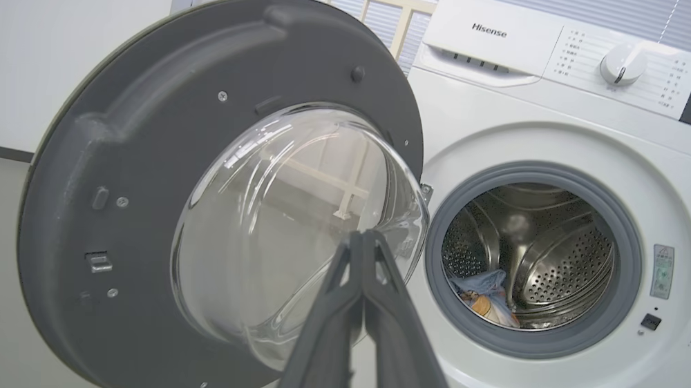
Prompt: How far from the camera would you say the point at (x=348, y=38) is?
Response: roughly 11.6 in

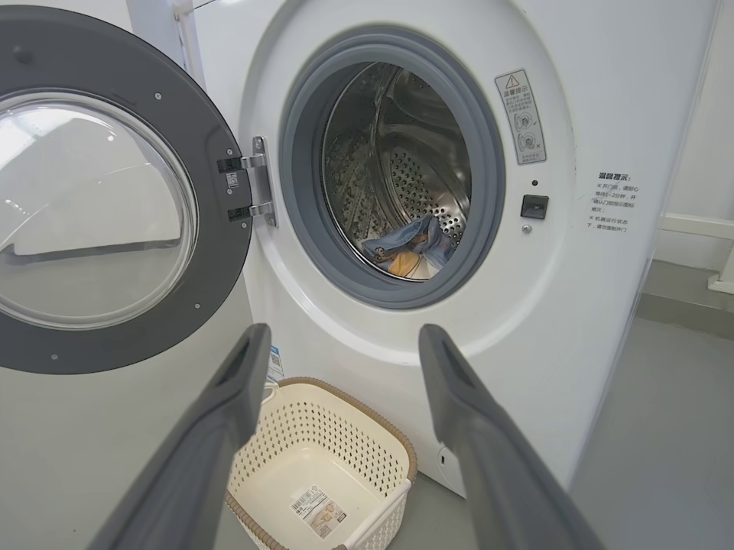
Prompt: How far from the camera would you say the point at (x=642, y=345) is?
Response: roughly 34.2 in

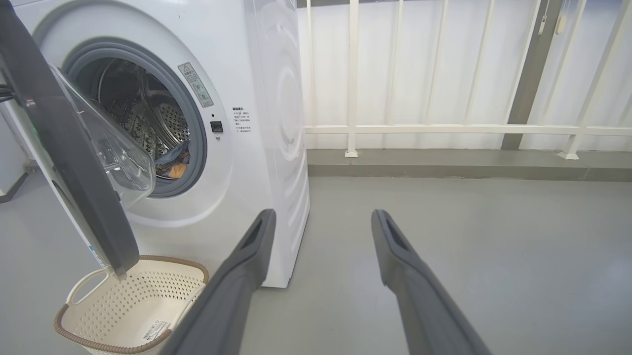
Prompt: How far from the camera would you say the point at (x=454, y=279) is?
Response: roughly 24.6 in

